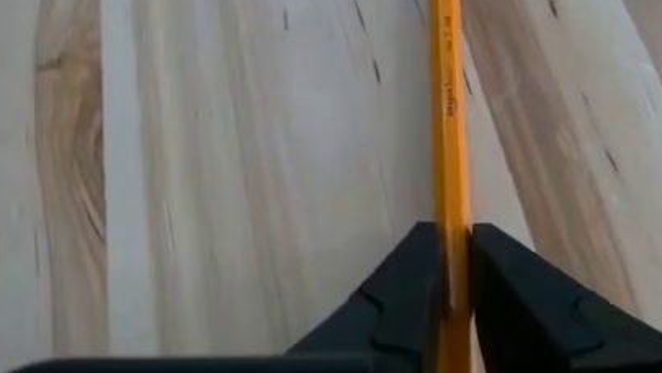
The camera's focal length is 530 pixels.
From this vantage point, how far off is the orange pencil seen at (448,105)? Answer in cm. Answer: 10
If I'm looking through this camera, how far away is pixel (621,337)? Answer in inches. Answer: 2
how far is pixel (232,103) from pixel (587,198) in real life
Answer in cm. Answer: 8
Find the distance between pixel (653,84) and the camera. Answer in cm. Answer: 11
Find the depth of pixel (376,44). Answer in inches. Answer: 5
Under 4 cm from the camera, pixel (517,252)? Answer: Nope.
